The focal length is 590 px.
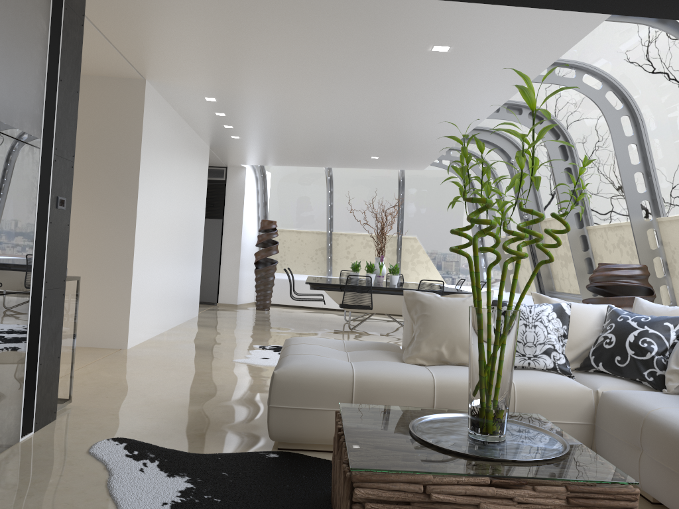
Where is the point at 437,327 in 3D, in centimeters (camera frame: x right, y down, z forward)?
(62, 46, 372)

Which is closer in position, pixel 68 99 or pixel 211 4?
pixel 68 99

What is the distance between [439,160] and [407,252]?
89.3 inches

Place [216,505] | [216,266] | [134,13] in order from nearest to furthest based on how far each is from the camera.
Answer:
[216,505] → [134,13] → [216,266]

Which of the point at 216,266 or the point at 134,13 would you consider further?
the point at 216,266

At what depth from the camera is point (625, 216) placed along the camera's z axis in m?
6.66

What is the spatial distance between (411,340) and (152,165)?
4.21m

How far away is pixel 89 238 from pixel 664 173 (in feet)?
19.4

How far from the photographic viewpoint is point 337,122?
7.73 metres

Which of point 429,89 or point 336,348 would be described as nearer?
point 336,348

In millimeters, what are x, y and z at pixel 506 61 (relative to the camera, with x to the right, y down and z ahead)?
(1442, -1665, 5065)

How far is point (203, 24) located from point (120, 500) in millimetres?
3618

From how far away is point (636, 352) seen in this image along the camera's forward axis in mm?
3486

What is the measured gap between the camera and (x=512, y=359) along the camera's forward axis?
2304 millimetres

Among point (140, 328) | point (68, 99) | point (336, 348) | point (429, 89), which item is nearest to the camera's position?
point (68, 99)

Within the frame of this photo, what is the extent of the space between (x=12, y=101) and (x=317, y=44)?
8.94 ft

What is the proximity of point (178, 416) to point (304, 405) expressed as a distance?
3.55 ft

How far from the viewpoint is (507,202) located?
2.27 metres

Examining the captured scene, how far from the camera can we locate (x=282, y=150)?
9940mm

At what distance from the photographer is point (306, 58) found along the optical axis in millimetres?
5329

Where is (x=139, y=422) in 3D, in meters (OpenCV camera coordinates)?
(-1.25, 1.05, 3.67)

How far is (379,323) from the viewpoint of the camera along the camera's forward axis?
35.1 ft

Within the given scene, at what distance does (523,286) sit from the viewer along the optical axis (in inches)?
408
